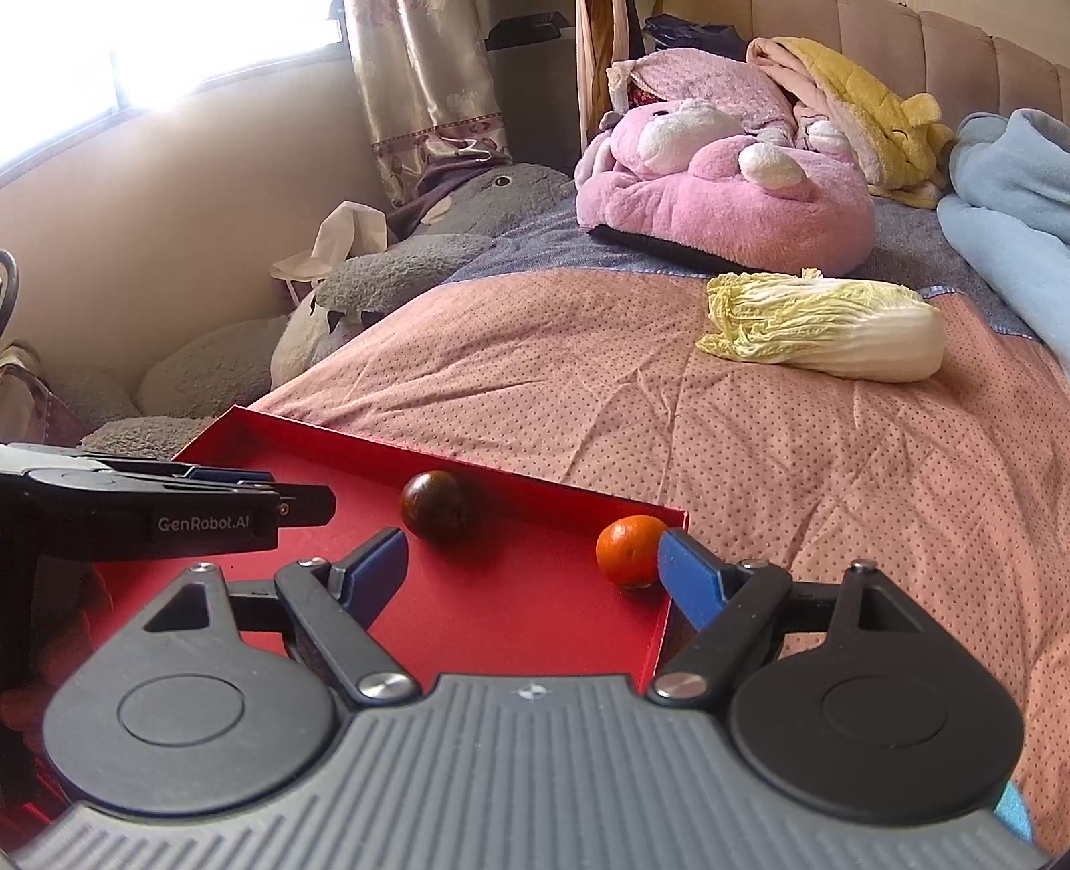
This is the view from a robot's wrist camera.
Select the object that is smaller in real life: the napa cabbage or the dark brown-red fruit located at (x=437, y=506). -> the dark brown-red fruit
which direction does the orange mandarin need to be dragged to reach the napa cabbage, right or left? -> right
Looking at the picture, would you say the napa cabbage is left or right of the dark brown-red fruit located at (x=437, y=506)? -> right
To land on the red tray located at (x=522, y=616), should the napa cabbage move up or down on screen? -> down
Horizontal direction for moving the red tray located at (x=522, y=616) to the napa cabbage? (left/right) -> right
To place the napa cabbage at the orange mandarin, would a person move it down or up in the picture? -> down
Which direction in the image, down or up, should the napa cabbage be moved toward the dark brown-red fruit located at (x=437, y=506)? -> down
